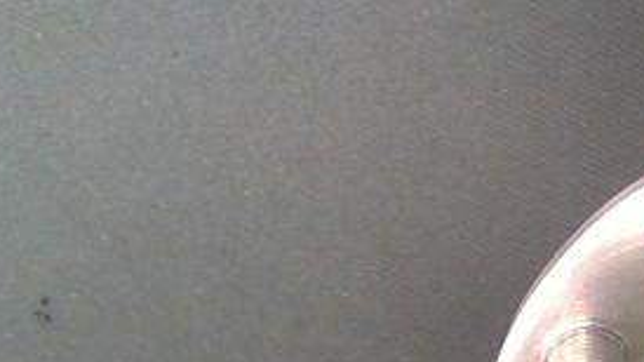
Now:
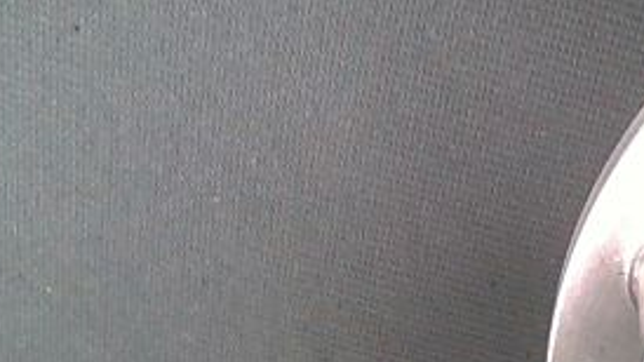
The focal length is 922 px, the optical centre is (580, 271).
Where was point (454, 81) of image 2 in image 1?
[437, 141]
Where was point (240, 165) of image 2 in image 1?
[271, 172]
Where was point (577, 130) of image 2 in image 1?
[517, 190]
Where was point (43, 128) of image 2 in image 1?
[132, 119]
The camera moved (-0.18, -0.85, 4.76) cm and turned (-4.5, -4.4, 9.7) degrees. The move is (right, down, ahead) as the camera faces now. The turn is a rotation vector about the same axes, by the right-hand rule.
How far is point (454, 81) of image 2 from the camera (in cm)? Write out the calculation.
Same point in image 1: (437, 141)
Lens distortion: small
Corrected for the turn = (437, 141) rotated by (4.5, 4.4, -9.7) degrees = (481, 88)
Parallax in x = 481 − 454 = 27 px
Pixels from centre = 481 − 580 = -99 px
Depth = (focal length × move right − pixels from centre × move ahead) / parallax = (922 × (-0.18) − (-99) × 4.76) / 27 = (-165.96 − (-471.24)) / 27 = 305.28 / 27 = 11.3 cm
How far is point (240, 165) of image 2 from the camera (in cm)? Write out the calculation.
Same point in image 1: (271, 172)
Lens distortion: small
Corrected for the turn = (271, 172) rotated by (4.5, 4.4, -9.7) degrees = (327, 149)
Parallax in x = 327 − 240 = 87 px
Pixels from centre = 327 − 580 = -253 px
Depth = (focal length × move right − pixels from centre × move ahead) / parallax = (922 × (-0.18) − (-253) × 4.76) / 87 = (-165.96 − (-1204.28)) / 87 = 1038.32 / 87 = 11.9 cm
